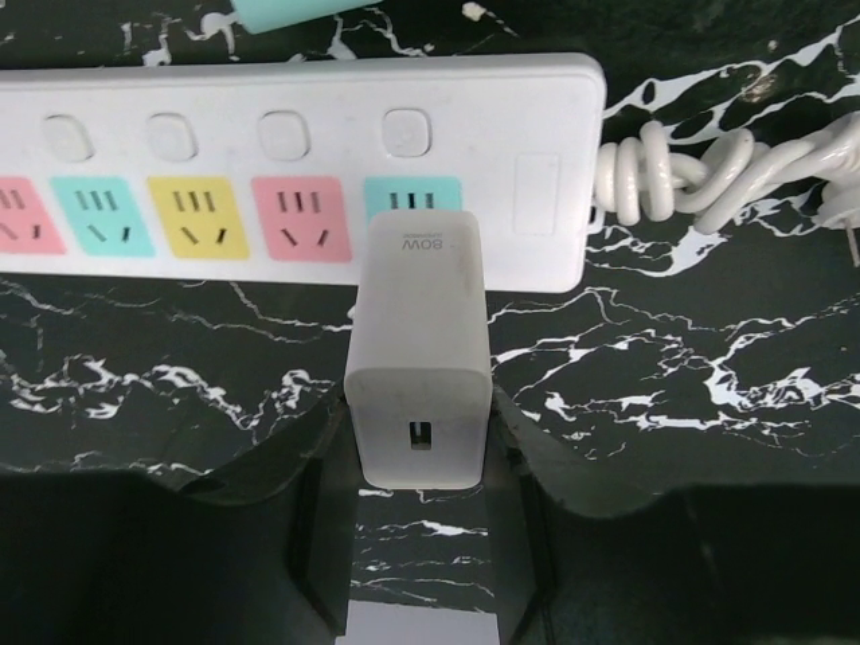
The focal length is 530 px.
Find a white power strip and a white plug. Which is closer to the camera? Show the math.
White power strip: pixel (243, 171), depth ≈ 18.5 cm
White plug: pixel (419, 382), depth ≈ 10.9 cm
Compare the depths: 10.9 < 18.5
Closer to the camera: white plug
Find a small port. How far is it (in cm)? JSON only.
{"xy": [419, 429], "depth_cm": 12.0}
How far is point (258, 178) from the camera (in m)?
0.185
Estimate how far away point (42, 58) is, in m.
0.202
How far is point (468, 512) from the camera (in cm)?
33.6
